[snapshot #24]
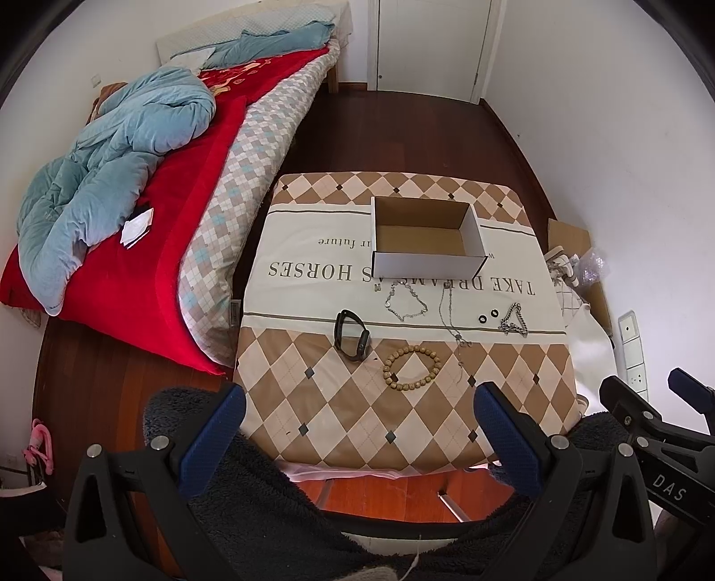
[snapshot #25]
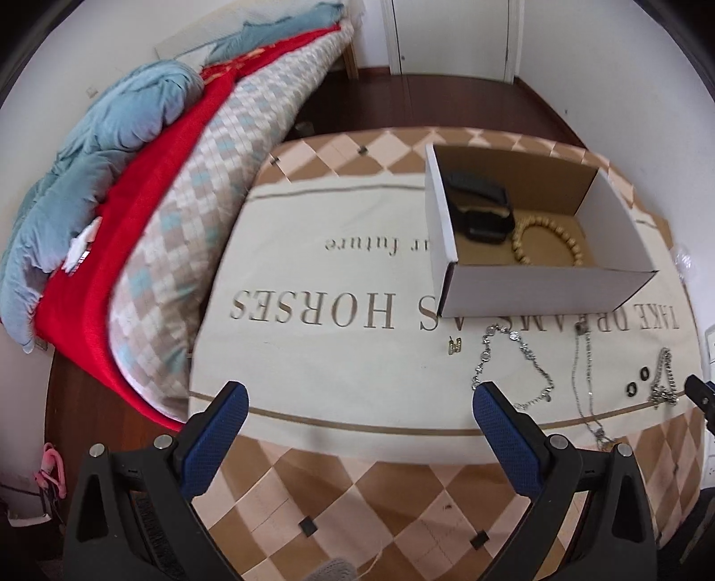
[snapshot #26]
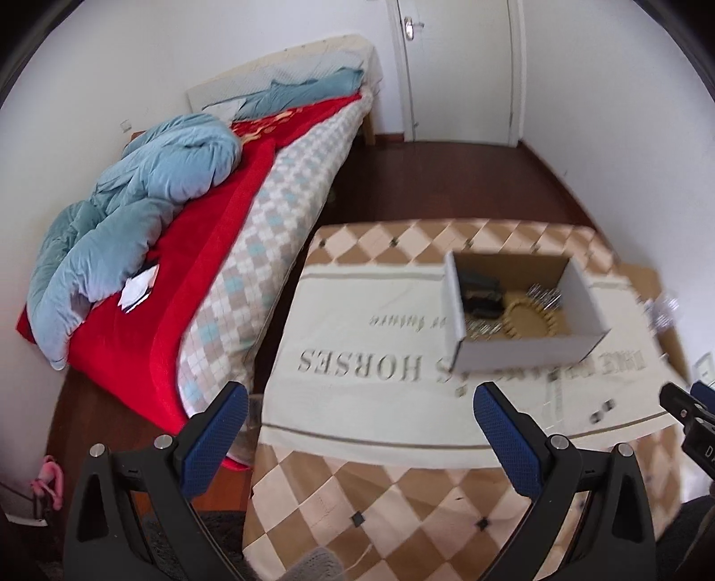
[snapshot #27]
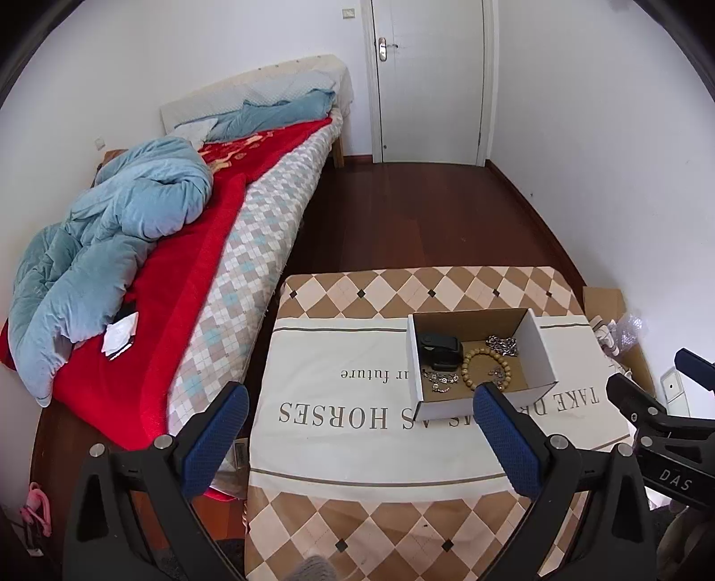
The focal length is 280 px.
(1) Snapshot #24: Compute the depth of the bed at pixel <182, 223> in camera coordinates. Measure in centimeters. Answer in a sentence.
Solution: In camera coordinates, the bed at pixel <182, 223> has a depth of 45.4 cm.
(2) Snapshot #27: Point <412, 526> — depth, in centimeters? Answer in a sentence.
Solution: The distance between the lens and point <412, 526> is 23.3 cm.
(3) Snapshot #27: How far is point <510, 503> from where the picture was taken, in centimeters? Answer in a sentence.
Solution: From the lens, point <510, 503> is about 23.0 cm away.
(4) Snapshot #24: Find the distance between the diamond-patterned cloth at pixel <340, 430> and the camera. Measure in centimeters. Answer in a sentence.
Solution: Along the camera's viewing axis, the diamond-patterned cloth at pixel <340, 430> is 35.0 cm out.
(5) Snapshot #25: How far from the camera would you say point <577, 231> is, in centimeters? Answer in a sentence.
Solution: From where the picture was taken, point <577, 231> is about 21.3 cm away.
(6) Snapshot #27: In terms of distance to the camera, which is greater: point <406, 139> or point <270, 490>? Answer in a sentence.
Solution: Between point <406, 139> and point <270, 490>, the more distant from the lens is point <406, 139>.
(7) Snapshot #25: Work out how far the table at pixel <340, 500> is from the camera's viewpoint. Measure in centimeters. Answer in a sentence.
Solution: The distance between the lens and the table at pixel <340, 500> is 15.1 cm.
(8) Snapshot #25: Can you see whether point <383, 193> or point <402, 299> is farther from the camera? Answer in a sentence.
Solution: Depth comparison of point <383, 193> and point <402, 299>: the farther is point <383, 193>.
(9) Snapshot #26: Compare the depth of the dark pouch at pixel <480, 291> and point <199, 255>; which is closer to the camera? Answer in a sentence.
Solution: When the dark pouch at pixel <480, 291> and point <199, 255> are compared by distance to the camera, the closer is the dark pouch at pixel <480, 291>.
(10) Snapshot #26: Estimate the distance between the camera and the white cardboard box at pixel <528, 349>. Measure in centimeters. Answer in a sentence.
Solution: The camera sees the white cardboard box at pixel <528, 349> at a depth of 23.7 cm.
